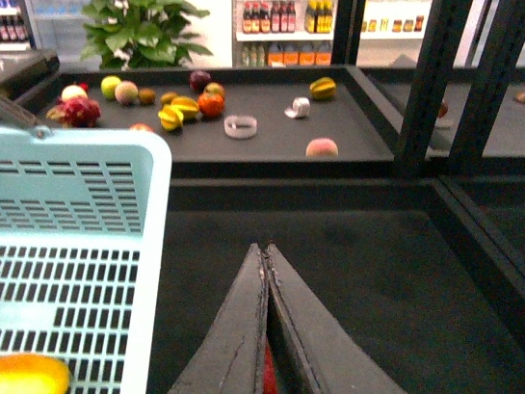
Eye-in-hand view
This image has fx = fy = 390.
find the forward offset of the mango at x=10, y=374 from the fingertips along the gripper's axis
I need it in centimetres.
~15.1 centimetres

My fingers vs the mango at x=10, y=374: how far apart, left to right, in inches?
8.8 inches left

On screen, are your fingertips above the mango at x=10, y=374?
yes

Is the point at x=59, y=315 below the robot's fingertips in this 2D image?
yes

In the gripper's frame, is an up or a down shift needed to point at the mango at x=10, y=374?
down

